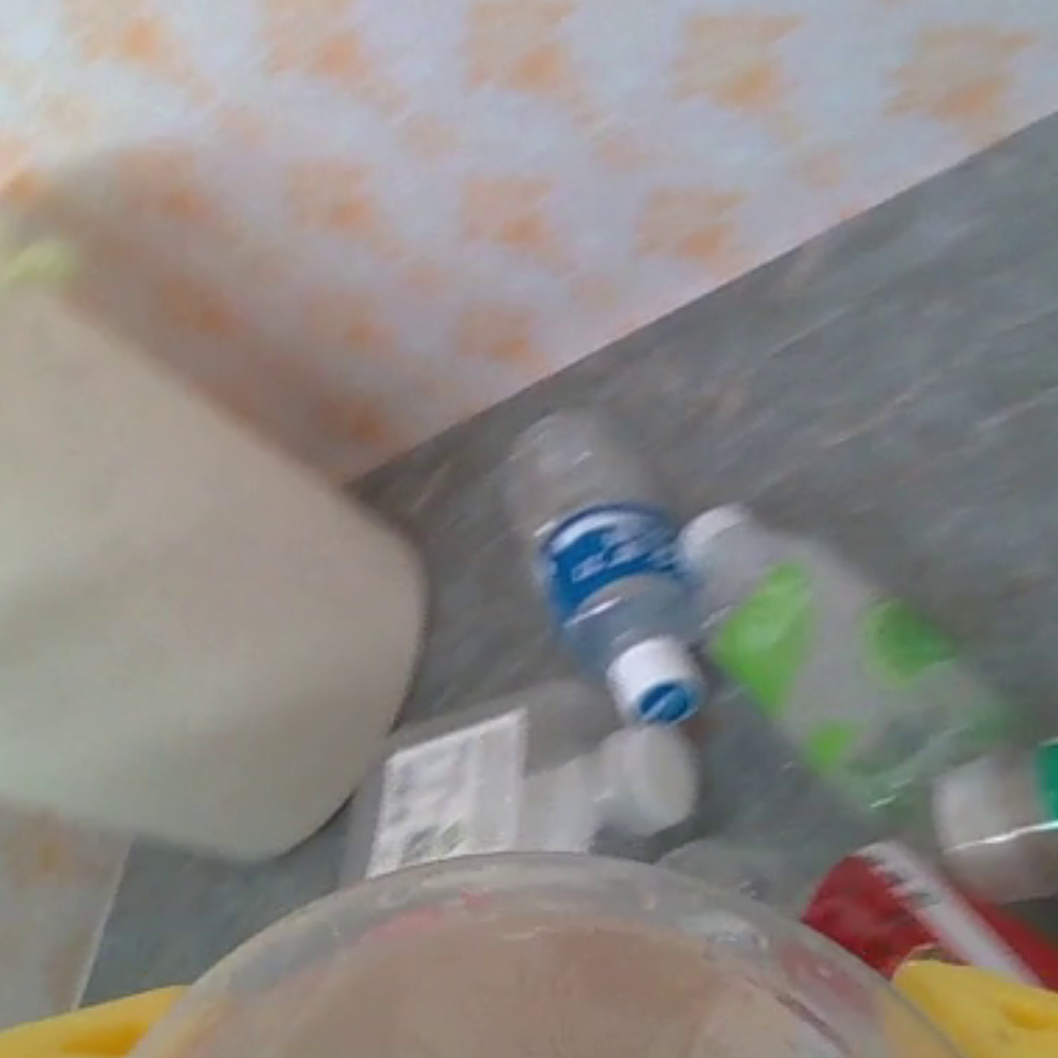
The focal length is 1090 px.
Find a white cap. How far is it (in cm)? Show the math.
Pixel: (657, 688)
Endpoints: (638, 642), (673, 721)
Size in the image = √((673 − 638)² + (721 − 642)²) = 86 px
Actual size ≈ 3.3 cm
Distance from the camera = focal length × actual size ÷ size in the image = 1090 × 3.3 ÷ 86 = 41.8 cm
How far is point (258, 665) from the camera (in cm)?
54.2
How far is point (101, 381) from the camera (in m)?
0.504
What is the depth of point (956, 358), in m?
0.436
